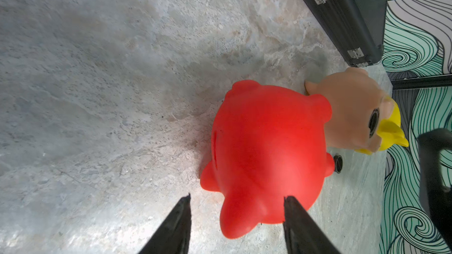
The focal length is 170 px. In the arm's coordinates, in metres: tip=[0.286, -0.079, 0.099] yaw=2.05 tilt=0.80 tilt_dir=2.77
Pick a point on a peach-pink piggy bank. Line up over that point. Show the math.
Peach-pink piggy bank: at (353, 109)
Spot straight below the gripper: (178, 162)
Error right in the image ≈ 0.212 m
Error up in the image ≈ 0.050 m
Image right, in the arm's axes = (cos(yaw), sin(yaw)) = (cos(2.05), sin(2.05)) = (-0.461, 0.887)
Image up, in the arm's axes = (-sin(yaw), cos(yaw)) = (-0.887, -0.461)
Move = error right * image right + error up * image up = 0.212 * (-0.461, 0.887) + 0.050 * (-0.887, -0.461) = (-0.142, 0.165) m
Goal = tip + move = (0.286, -0.079) + (-0.142, 0.165) = (0.144, 0.086) m
Length of the move = sqrt((-0.142)^2 + 0.165^2) = 0.218 m
Lined up before moving (within 0.02 m)? 0.218 >= 0.02, so no
